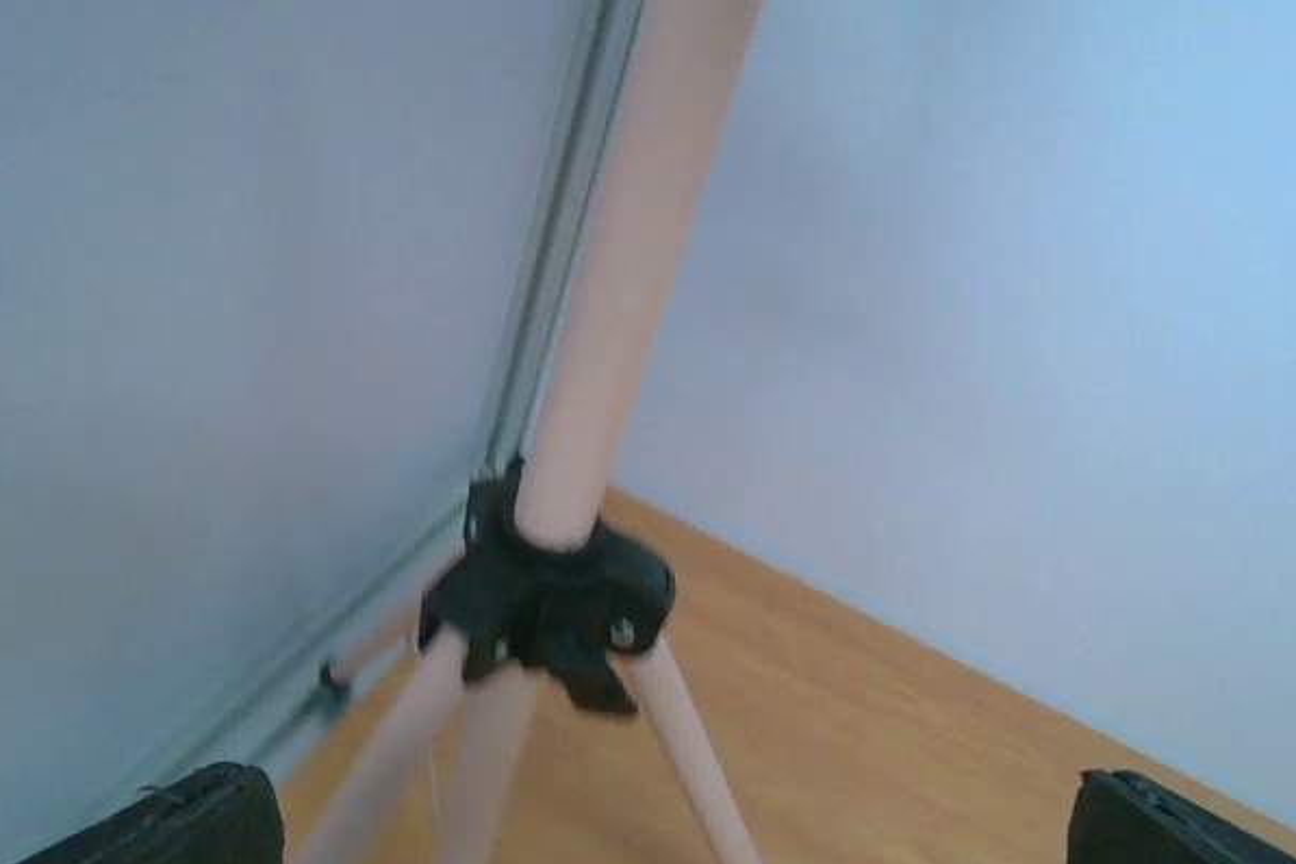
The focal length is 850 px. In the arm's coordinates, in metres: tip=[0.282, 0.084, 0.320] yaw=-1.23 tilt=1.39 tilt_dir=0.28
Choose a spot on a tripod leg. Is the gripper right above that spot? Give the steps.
Tripod leg: pixel (498, 710)
Going straight down, the gripper lands: below the picture
Offset right in the picture ~ -0.015 m
Offset up in the picture ~ 0.090 m
Picture right, in the arm's axes = (cos(yaw), sin(yaw)) = (cos(-1.23), sin(-1.23)) = (0.334, -0.942)
Picture up, in the arm's axes = (-sin(yaw), cos(yaw)) = (0.942, 0.334)
Move = offset right * picture right + offset up * picture up = -0.015 * (0.334, -0.942) + 0.090 * (0.942, 0.334) = (0.080, 0.044) m
New position = tip + move = (0.282, 0.084) + (0.080, 0.044) = (0.362, 0.128) m
Distance to move = sqrt(0.080**2 + 0.044**2) = 0.091 m
Lined up (within 0.02 m)? 0.091 >= 0.02, so no
